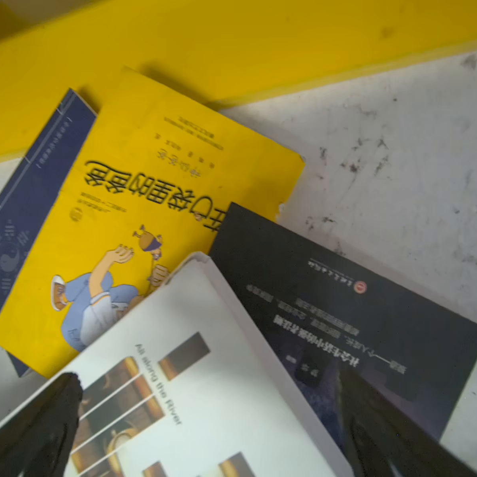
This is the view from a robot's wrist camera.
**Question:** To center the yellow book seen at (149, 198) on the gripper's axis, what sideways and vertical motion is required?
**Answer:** Left by 3.6 cm, up by 2.2 cm

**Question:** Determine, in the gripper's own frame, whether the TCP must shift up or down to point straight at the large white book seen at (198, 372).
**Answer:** Down

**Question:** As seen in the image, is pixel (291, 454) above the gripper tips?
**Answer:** No

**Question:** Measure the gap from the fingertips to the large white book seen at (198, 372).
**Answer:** About 3.5 cm

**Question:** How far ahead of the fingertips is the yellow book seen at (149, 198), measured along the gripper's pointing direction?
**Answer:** About 11.6 cm

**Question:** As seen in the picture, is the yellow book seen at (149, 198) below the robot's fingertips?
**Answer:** No

